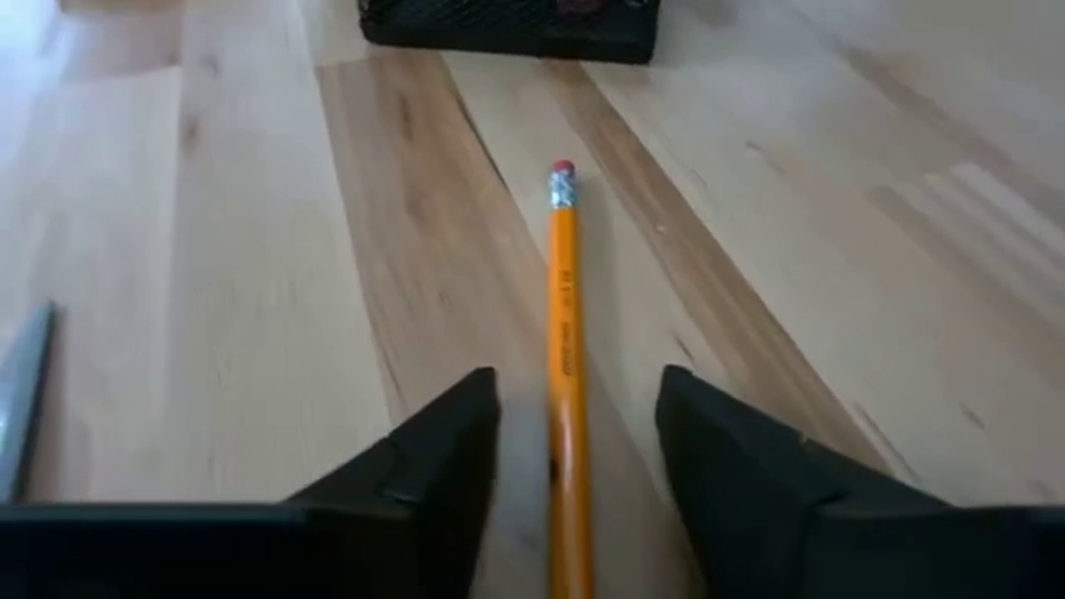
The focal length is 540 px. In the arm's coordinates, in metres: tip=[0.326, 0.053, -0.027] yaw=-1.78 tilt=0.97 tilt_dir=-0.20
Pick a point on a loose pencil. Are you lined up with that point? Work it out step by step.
Loose pencil: at (566, 333)
Spot straight below the gripper: (586, 398)
Gap right in the picture ≈ -0.004 m
Gap up in the picture ≈ 0.006 m
Picture right, in the arm's axes = (cos(yaw), sin(yaw)) = (cos(-1.78), sin(-1.78)) = (-0.208, -0.978)
Picture up, in the arm's axes = (-sin(yaw), cos(yaw)) = (0.978, -0.208)
Move = gap right × picture right + gap up × picture up = -0.004 × (-0.208, -0.978) + 0.006 × (0.978, -0.208) = (0.007, 0.003) m
New position = tip + move = (0.326, 0.053) + (0.007, 0.003) = (0.333, 0.056) m
Distance to move = √(0.007² + 0.003²) = 0.008 m
Lined up (within 0.02 m)? 0.008 < 0.02, so yes
